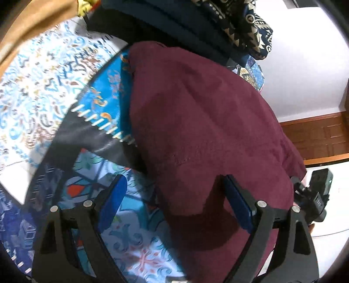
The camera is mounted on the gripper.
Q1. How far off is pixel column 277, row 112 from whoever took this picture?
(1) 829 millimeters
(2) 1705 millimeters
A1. (2)

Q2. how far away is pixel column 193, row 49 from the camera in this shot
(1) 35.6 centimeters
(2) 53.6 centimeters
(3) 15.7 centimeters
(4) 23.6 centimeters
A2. (3)

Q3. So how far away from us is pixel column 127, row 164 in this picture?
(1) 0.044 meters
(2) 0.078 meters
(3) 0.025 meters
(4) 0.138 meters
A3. (4)

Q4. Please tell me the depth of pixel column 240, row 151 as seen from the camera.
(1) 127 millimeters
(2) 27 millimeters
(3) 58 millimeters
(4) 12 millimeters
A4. (1)

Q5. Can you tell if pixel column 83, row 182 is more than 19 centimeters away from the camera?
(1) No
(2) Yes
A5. (1)

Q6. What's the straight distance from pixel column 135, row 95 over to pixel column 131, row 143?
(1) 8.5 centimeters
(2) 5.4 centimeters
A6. (2)

